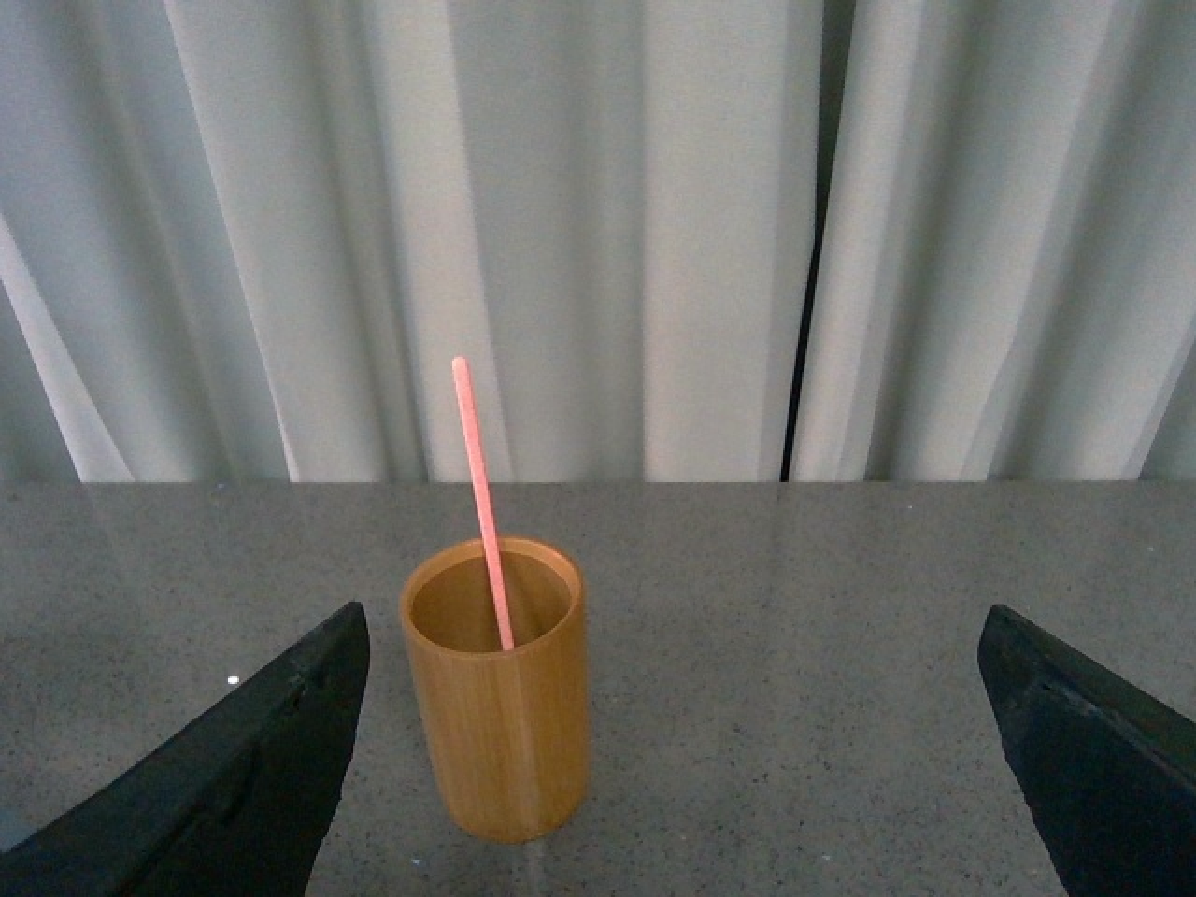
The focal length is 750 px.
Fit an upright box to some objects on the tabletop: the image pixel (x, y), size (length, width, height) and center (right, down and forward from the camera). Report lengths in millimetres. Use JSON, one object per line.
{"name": "brown cup", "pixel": [507, 733], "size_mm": [77, 74, 129], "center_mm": [-45, 121, 358]}

